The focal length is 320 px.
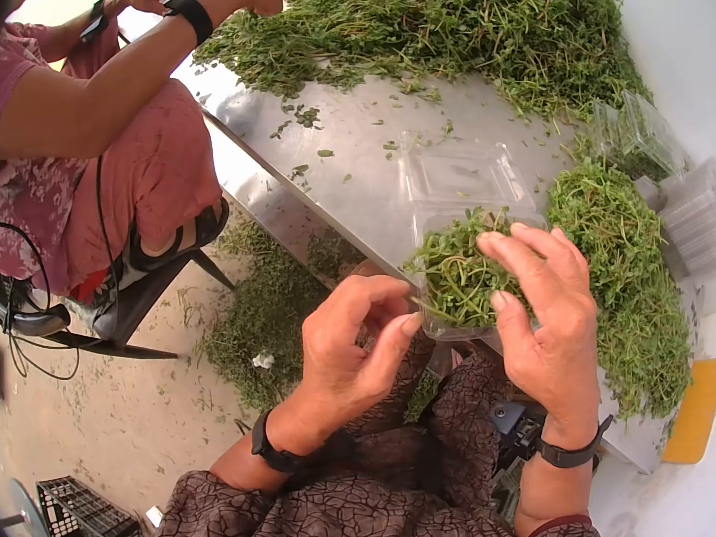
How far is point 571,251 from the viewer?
0.194 metres

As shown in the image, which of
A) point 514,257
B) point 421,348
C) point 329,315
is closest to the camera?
point 514,257

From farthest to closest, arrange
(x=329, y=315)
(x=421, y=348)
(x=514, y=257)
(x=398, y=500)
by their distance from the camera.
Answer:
(x=421, y=348), (x=398, y=500), (x=329, y=315), (x=514, y=257)

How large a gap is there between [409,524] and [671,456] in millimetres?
922

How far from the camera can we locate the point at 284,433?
0.745 ft

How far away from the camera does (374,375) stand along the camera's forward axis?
0.209m

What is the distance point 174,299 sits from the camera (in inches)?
38.63

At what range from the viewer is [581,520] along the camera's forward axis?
17.7 cm

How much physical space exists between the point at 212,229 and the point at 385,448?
1.733 feet

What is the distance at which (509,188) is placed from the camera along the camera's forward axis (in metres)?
0.306

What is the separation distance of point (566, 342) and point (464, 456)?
1.043ft

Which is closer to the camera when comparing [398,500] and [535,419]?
[535,419]

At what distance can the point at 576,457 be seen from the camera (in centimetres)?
18.1

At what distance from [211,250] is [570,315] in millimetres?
1101

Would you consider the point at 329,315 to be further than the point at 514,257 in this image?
Yes

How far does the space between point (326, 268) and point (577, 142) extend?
0.683 m

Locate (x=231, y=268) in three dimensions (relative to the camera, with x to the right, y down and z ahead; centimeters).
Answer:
(-43.4, -0.2, 103.1)

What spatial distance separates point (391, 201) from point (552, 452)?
0.897 feet

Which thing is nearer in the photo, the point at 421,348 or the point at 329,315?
the point at 329,315

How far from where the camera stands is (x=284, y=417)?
234 millimetres

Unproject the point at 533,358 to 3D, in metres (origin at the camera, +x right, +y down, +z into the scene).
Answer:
(0.110, 0.059, 0.178)

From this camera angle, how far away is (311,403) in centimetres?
21.7

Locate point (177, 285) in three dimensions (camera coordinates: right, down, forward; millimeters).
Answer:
(-640, 54, 997)
